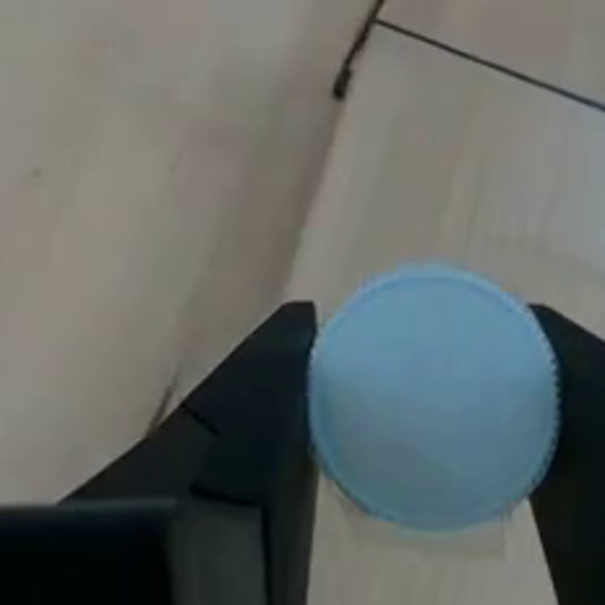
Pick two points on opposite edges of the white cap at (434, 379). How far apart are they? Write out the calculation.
Real size ~ 2.7 cm
Edges: (434, 264), (434, 530)
Apparent size = 530 - 264 = 266 px
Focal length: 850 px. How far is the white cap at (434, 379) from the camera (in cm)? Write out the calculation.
Distance from the camera = focal length * real size / apparent size = 850 * 2.7 / 266 = 8.6 cm
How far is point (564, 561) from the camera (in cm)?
8.6
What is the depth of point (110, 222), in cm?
26.5
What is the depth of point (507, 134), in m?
0.250
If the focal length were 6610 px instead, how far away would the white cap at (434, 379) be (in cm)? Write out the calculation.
Distance from the camera = focal length * real size / apparent size = 6610 * 2.7 / 266 = 67.1 cm
